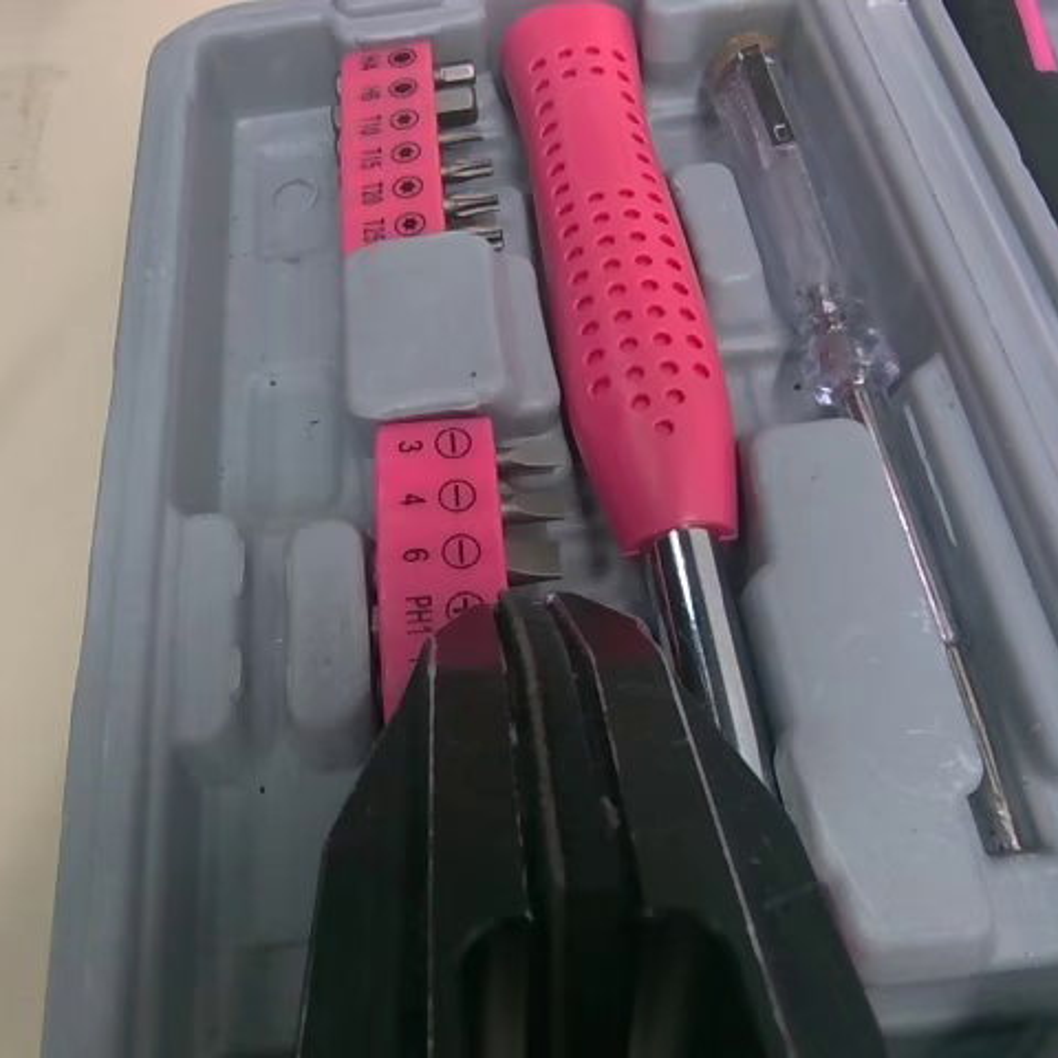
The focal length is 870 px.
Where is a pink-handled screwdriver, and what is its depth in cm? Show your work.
Position in the image: (620, 289)
Endpoints: (567, 413), (724, 378)
Span in pixels = sqrt((724 - 567)^2 + (413 - 378)^2) = 161 px
Actual span: about 2.0 cm
Depth = focal length * actual span / span in pixels = 870 * 2.0 / 161 = 10.8 cm
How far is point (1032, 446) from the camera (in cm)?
9.7
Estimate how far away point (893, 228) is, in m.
0.12
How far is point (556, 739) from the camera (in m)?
0.07
